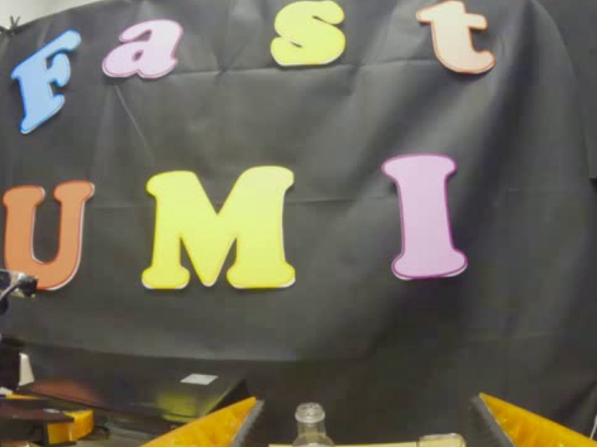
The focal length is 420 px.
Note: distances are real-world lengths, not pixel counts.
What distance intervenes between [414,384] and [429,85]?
30.54 inches

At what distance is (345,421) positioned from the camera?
0.773 m

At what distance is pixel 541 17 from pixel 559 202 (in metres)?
0.653

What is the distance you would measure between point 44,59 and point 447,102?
1161 mm

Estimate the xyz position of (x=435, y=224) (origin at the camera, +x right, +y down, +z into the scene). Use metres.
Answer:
(0.289, 0.000, 0.825)

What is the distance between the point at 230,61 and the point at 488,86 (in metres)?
0.636

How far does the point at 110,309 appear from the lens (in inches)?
33.58

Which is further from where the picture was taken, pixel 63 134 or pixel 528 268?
pixel 63 134

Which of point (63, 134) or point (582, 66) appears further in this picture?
point (63, 134)

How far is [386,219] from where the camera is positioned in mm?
838

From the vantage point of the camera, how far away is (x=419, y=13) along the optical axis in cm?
91.5

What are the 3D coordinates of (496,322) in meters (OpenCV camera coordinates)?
(0.422, 0.242, 0.776)

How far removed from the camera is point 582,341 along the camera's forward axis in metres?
0.731

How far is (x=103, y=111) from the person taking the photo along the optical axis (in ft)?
3.075

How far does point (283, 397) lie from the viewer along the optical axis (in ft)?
2.613

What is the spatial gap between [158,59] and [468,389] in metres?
1.187

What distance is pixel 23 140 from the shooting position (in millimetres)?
934

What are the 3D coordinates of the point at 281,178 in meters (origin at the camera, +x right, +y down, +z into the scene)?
(-0.038, -0.111, 0.882)

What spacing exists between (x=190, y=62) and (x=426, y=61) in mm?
592

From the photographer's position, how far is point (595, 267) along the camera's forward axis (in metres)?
0.752
